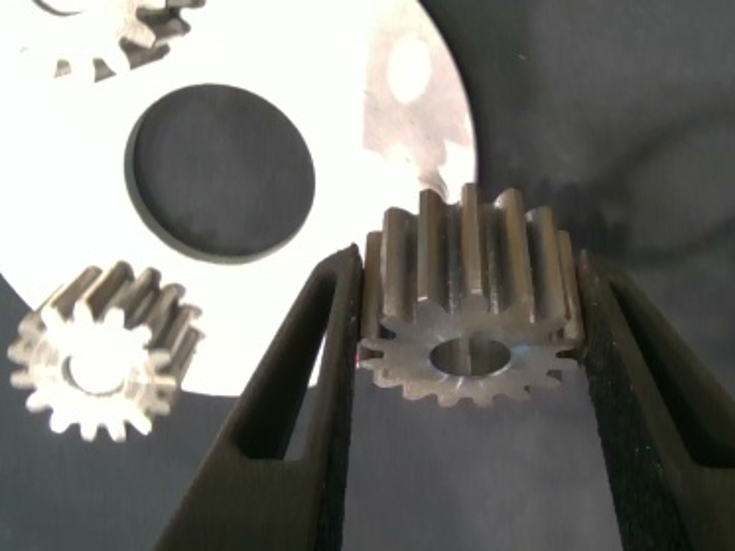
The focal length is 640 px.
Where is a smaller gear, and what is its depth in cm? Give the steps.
Location: (101, 351)
Edges: (64, 429), (141, 274)
Span in the image = sqrt((141 - 64)^2 + (429 - 274)^2) = 173 px
True span ≈ 4.6 cm
Distance = focal length * true span / span in the image = 640 * 4.6 / 173 = 17.0 cm
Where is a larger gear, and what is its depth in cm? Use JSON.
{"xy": [473, 298], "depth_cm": 10.4}
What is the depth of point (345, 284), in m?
0.11
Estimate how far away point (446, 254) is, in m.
0.11
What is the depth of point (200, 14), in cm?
15.5
